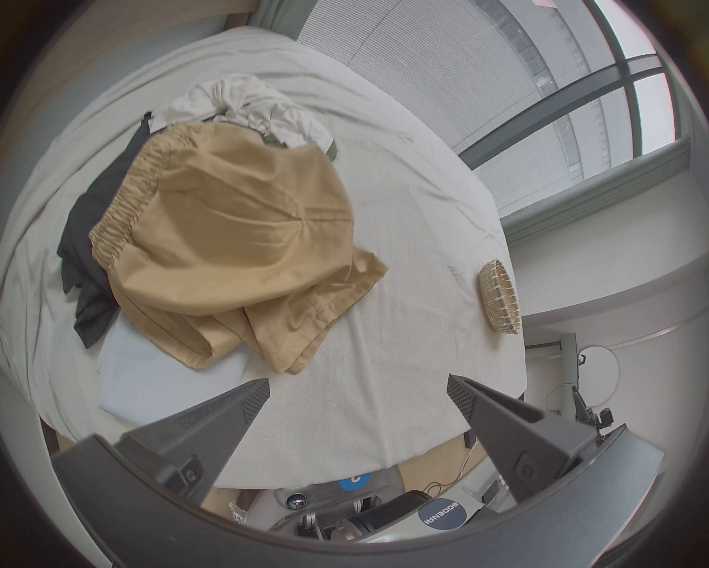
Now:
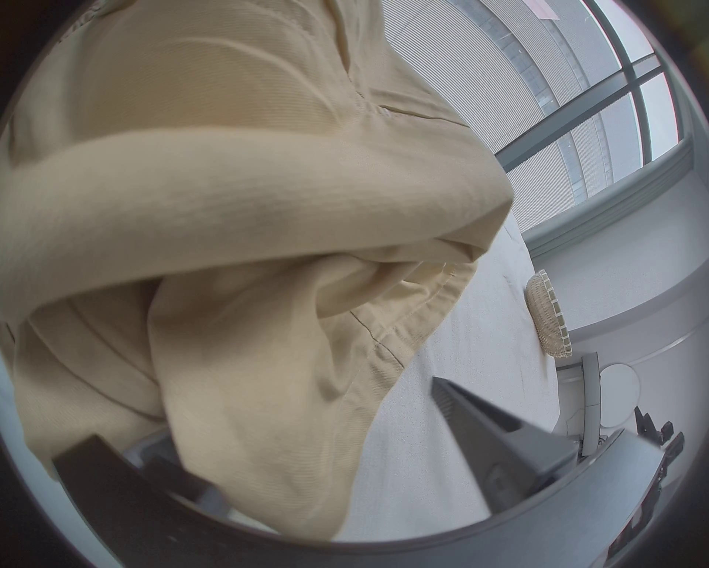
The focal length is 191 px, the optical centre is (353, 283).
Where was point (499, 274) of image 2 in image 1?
[441, 265]
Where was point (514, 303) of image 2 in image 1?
[456, 287]
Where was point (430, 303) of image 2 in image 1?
[351, 293]
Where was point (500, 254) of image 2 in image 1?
[446, 248]
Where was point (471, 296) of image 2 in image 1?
[400, 285]
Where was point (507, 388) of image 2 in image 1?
[433, 349]
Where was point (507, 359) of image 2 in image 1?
[435, 329]
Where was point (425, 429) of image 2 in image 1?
[351, 359]
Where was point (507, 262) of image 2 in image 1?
[458, 252]
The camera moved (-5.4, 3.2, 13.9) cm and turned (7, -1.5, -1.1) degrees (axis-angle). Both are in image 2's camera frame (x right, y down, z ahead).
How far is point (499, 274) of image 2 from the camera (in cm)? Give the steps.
In image 1: (441, 265)
Lens distortion: too large to triangulate
Depth by eye ≈ 33.2 cm
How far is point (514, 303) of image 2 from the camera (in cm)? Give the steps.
In image 1: (456, 287)
Lens distortion: too large to triangulate
Depth by eye ≈ 34.1 cm
